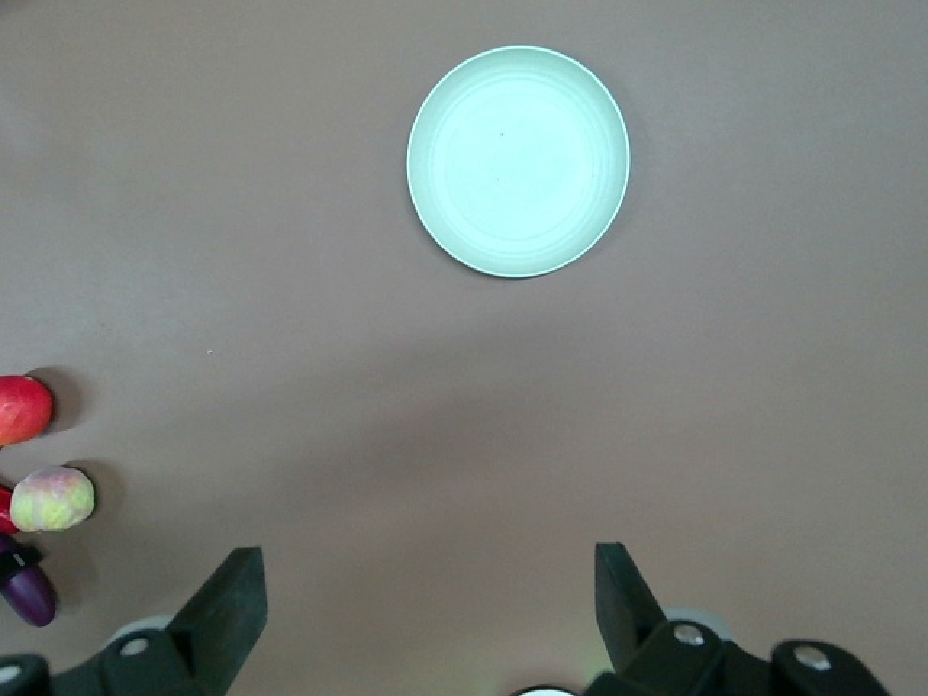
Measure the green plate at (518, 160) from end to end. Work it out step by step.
Physical size ≈ 22.6 cm
Edge pixels: (518, 47), (518, 277)
Apparent size = 277 - 47 = 230 px
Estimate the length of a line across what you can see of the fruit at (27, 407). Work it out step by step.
Physical size ≈ 7.1 cm
Edge pixels: (27, 376), (27, 440)
Apparent size = 440 - 376 = 64 px
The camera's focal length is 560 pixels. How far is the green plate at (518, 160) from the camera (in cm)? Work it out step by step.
Distance = focal length * physical size / apparent size = 560 * 22.6 / 230 = 55.0 cm
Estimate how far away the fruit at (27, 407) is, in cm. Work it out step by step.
Distance = focal length * physical size / apparent size = 560 * 7.1 / 64 = 62.1 cm
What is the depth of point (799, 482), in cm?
63.0
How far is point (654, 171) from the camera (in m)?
0.58
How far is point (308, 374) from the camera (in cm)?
63.6
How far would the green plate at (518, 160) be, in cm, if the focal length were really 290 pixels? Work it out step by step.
Distance = focal length * physical size / apparent size = 290 * 22.6 / 230 = 28.5 cm
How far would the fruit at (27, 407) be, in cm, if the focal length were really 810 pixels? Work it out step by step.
Distance = focal length * physical size / apparent size = 810 * 7.1 / 64 = 89.9 cm
